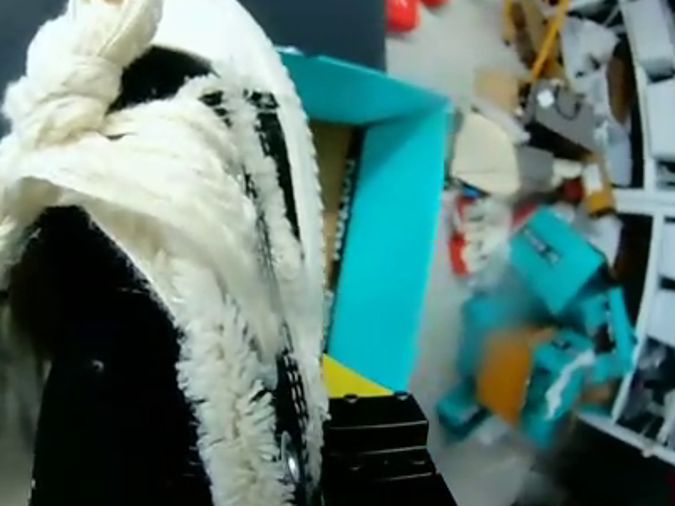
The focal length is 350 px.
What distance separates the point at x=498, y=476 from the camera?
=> 1.93 m.
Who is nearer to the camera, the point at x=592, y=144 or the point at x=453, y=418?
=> The point at x=592, y=144.
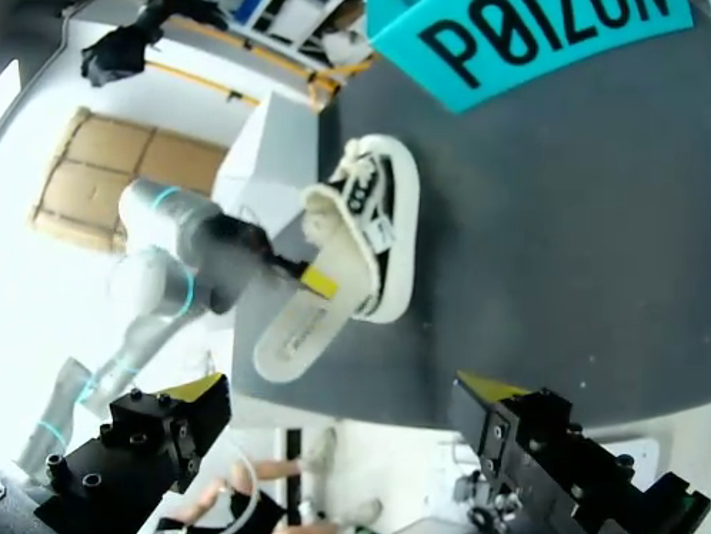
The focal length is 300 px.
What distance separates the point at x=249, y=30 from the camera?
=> 1.70 m.
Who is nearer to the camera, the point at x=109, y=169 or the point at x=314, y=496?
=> The point at x=109, y=169.
